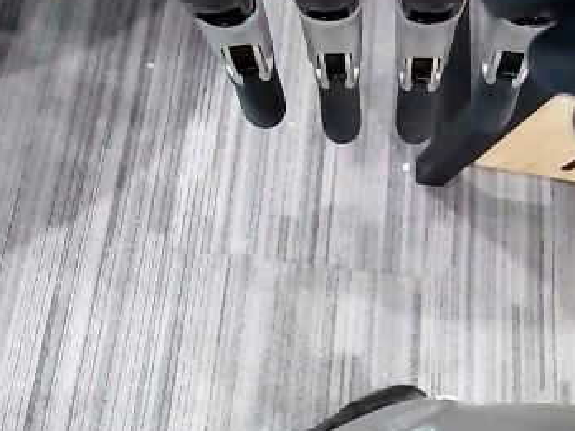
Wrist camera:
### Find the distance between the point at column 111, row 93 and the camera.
Approximately 64 cm

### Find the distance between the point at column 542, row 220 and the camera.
Approximately 63 cm

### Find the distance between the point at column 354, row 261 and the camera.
Approximately 60 cm

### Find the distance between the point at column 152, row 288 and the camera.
Approximately 58 cm

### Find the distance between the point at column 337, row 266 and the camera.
Approximately 60 cm

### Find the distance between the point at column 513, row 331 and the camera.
Approximately 58 cm

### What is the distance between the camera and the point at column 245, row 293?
Approximately 58 cm

